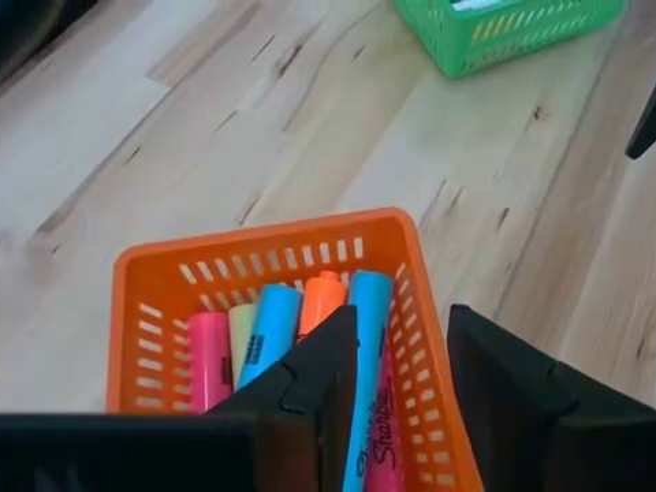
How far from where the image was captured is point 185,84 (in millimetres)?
283

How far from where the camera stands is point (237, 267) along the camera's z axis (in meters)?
0.180

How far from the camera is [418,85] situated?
26.9 cm

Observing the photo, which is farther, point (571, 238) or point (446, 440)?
point (571, 238)

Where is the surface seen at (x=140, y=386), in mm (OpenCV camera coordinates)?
(-66, 50, 161)

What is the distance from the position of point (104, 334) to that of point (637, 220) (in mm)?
276

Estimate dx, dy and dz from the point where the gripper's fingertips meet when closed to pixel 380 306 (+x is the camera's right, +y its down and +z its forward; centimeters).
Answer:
(0.2, 0.4, 6.7)

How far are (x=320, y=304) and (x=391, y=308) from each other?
3.1cm

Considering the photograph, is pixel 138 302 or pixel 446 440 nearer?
pixel 446 440

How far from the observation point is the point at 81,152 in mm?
266

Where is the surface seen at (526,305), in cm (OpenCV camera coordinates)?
(9.7, 2.9, 20.8)

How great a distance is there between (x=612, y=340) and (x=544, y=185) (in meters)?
0.088

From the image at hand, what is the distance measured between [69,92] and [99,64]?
0.026m

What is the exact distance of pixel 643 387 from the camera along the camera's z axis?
0.188m

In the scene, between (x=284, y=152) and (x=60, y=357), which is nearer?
(x=60, y=357)

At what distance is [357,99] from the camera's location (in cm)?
26.8

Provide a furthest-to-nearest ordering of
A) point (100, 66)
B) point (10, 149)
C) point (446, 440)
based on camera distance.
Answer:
point (100, 66) → point (10, 149) → point (446, 440)

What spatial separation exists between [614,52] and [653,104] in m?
0.180

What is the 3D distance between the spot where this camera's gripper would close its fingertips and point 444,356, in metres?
0.049

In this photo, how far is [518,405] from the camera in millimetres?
66

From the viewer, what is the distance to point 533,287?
211 mm

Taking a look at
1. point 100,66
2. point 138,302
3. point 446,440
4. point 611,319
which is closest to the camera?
point 446,440

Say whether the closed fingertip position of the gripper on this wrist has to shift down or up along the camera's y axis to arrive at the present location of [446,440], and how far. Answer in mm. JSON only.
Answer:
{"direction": "down", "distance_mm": 44}

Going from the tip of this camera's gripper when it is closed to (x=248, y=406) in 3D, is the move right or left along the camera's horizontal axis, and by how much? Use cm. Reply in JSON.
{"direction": "left", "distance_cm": 3.0}

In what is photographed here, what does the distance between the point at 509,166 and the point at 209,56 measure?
0.199m

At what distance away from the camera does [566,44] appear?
0.276 m

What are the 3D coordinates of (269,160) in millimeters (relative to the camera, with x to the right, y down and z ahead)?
(-32, -48, 254)
